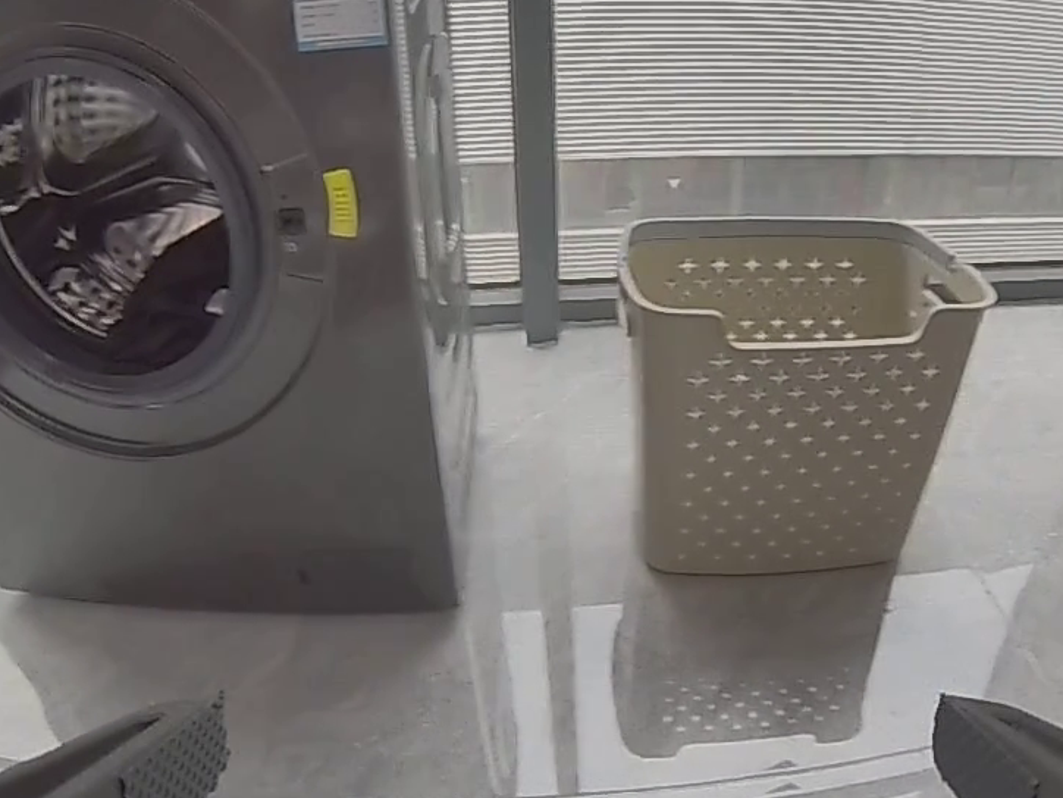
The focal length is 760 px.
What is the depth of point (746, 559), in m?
0.833
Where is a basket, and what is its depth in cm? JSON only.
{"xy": [797, 349], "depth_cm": 70.1}
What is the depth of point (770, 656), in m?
0.744
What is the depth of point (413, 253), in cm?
60.6
